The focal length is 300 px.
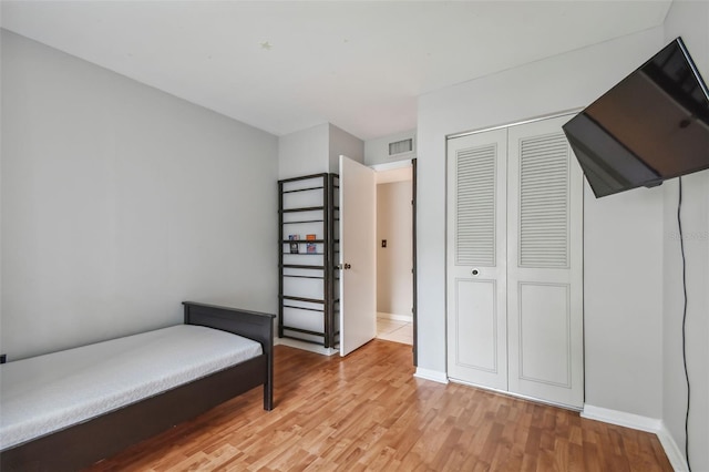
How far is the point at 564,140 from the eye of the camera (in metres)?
2.19

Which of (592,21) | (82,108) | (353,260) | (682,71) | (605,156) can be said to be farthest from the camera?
(353,260)

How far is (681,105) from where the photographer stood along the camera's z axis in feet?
3.59

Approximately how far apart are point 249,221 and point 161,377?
1.98m

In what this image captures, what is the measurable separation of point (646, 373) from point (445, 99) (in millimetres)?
2449

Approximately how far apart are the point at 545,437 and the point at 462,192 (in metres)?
1.80

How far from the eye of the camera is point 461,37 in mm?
1994

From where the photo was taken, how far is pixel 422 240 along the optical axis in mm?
2756

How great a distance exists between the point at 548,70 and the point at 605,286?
1.60 metres

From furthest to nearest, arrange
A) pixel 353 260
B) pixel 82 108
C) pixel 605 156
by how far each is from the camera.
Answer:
pixel 353 260, pixel 82 108, pixel 605 156

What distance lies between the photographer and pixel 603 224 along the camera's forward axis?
2.06 m

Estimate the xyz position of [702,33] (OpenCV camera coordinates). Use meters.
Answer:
(1.56, -0.91, 1.35)

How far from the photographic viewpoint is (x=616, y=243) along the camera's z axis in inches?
79.5

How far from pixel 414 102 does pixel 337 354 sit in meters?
2.77

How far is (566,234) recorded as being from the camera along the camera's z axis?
86.0 inches

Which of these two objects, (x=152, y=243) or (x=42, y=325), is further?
(x=152, y=243)

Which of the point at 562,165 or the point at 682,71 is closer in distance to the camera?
the point at 682,71

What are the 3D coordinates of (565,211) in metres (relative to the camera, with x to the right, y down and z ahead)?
(1.53, -0.18, 2.19)

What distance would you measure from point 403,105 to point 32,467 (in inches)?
134

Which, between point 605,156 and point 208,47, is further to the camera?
point 208,47

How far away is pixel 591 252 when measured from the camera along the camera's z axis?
2.10m

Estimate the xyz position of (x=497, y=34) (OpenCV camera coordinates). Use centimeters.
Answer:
(94, -132, 197)

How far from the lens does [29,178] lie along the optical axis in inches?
76.5
